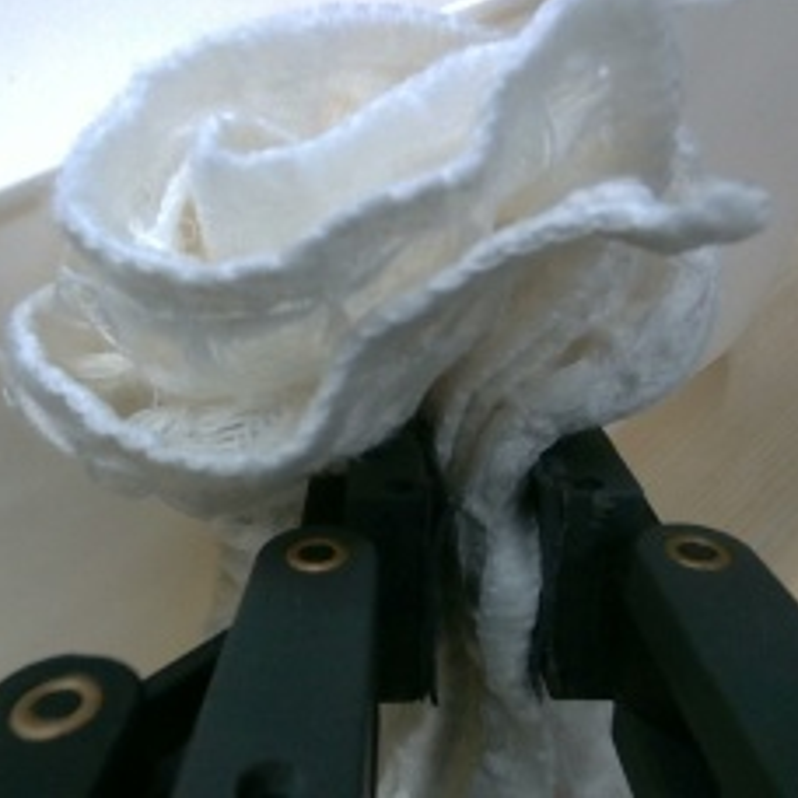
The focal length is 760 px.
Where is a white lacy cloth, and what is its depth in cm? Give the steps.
Location: (397, 218)
Opposite edges: (74, 250), (662, 394)
Span in the image = √((662 - 74)² + (394 - 250)²) = 605 px
Actual span ≈ 6.8 cm
Depth = focal length × actual span / span in the image = 760 × 6.8 / 605 = 8.5 cm
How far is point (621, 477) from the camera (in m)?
0.080
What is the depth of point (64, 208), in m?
0.080
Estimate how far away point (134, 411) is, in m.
0.089
